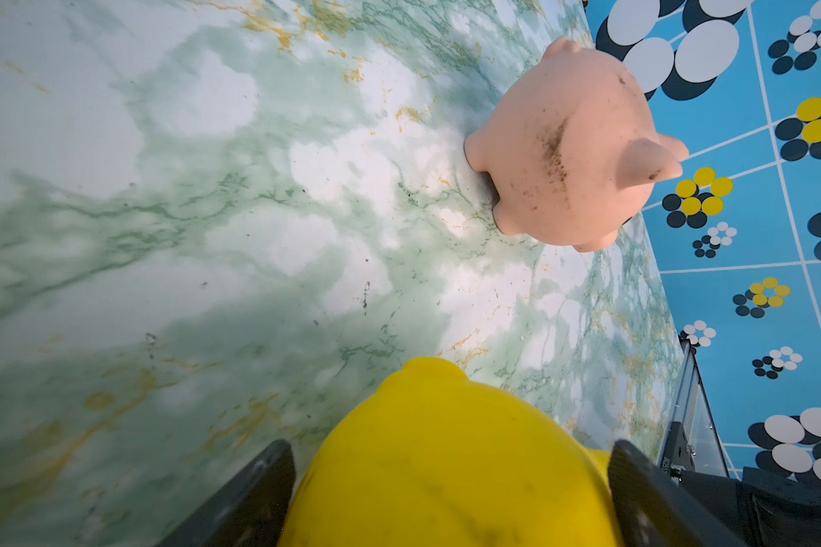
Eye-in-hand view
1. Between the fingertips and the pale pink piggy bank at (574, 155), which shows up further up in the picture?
the pale pink piggy bank at (574, 155)
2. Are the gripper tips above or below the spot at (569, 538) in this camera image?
above
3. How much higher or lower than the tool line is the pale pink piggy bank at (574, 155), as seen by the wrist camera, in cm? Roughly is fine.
up: 6
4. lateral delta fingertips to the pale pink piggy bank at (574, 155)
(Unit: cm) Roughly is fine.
right: 7
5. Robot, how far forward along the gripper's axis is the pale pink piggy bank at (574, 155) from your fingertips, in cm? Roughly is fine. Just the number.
12
